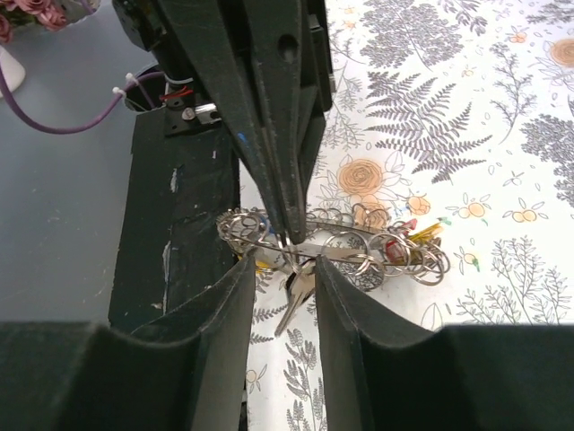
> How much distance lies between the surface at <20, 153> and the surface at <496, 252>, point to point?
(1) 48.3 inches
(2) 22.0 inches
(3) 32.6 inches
2
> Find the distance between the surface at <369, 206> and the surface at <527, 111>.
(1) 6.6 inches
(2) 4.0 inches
1
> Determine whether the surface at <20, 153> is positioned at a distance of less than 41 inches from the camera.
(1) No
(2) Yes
2
